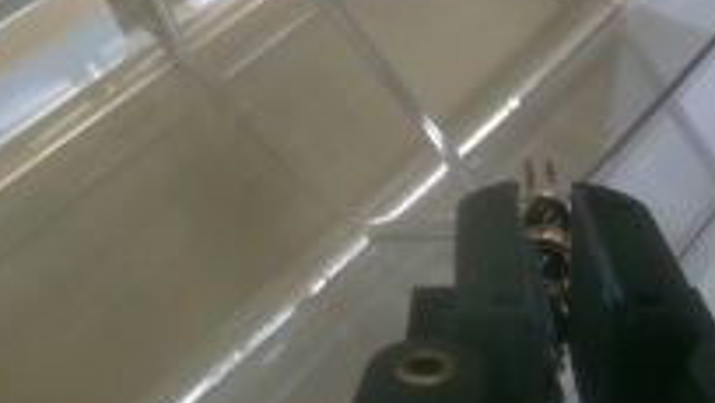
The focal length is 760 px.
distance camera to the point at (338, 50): 257 millimeters
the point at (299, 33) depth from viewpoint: 257 millimeters
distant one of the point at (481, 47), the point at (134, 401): the point at (481, 47)
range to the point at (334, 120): 247 millimeters
